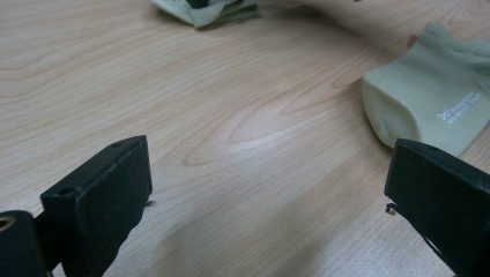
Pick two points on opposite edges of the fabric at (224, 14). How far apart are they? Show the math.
Actual size ~ 7.7 cm
Opposite edges: (170, 14), (258, 14)
Apparent size = 258 - 170 = 88 px
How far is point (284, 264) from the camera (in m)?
0.108
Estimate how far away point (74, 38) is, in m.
0.182
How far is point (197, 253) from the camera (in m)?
0.107
